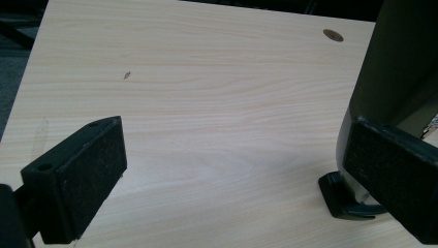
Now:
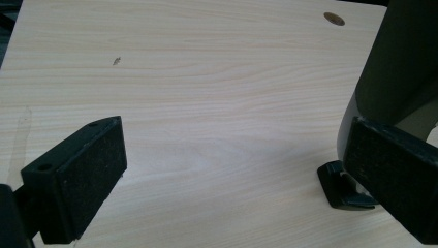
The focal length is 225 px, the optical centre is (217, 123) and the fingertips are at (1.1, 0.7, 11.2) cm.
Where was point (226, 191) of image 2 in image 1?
[231, 200]
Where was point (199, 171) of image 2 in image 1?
[205, 180]
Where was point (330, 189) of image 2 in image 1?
[330, 199]
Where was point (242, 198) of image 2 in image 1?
[246, 207]
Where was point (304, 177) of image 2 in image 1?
[305, 187]
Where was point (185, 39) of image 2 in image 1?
[191, 55]
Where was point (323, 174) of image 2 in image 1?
[324, 184]
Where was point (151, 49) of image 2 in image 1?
[159, 64]
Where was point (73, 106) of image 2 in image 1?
[87, 118]
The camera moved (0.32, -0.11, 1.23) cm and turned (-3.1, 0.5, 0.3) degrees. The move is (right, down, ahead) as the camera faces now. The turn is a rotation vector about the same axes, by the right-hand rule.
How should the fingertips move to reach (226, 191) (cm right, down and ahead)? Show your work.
Match in image 1: (231, 200)
Lens distortion: small
Corrected for the turn = (231, 200) rotated by (3.1, -0.5, -0.3) degrees = (229, 187)
Disparity in y = 187 − 191 = -4 px, too small to triangulate
Depth ≈ 21.0 cm
Right of the camera = (x − centre x) × depth ÷ focal length = (226 − 217) × 21.0 ÷ 225 = 0.8 cm
Down from the camera = (y − centre y) × depth ÷ focal length = (191 − 123) × 21.0 ÷ 225 = 6.3 cm
Offset = (right, down, depth) − fingertips = (0.8, 6.3, 21.0) − (1.1, 0.7, 11.2) = (-0.3, 5.6, 9.8) cm
Between the fingers? no
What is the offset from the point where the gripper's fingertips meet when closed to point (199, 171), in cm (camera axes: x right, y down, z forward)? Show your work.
Match in image 1: (205, 180)
Lens distortion: small
Corrected for the turn = (205, 180) rotated by (3.1, -0.5, -0.3) degrees = (203, 167)
Disparity in x = 203 − 199 = 4 px, too small to triangulate
Depth ≈ 21.6 cm
Right of the camera = (x − centre x) × depth ÷ focal length = (199 − 217) × 21.6 ÷ 225 = -1.7 cm
Down from the camera = (y − centre y) × depth ÷ focal length = (171 − 123) × 21.6 ÷ 225 = 4.6 cm
Offset = (right, down, depth) − fingertips = (-1.7, 4.6, 21.6) − (1.1, 0.7, 11.2) = (-2.8, 3.9, 10.4) cm
Between the fingers? no
